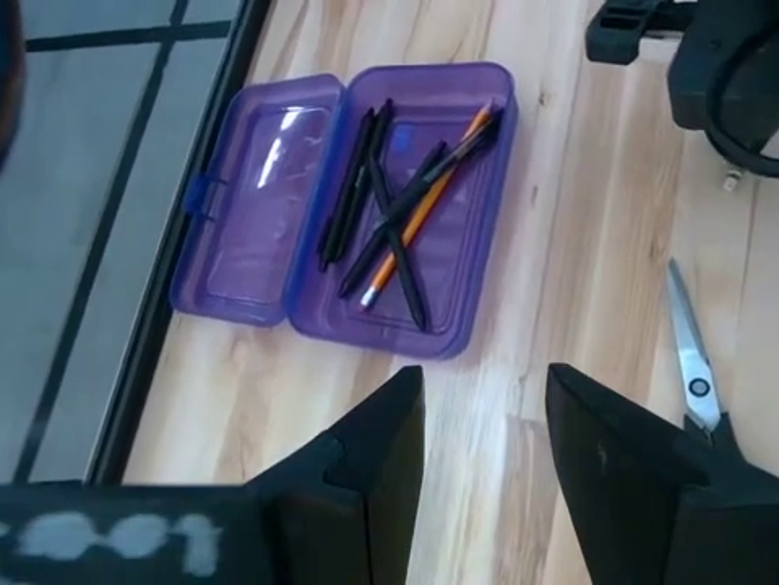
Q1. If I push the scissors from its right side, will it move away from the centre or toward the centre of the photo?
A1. toward the centre

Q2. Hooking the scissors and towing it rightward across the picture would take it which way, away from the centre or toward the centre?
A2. away from the centre

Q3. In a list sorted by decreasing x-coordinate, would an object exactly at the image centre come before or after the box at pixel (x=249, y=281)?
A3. before

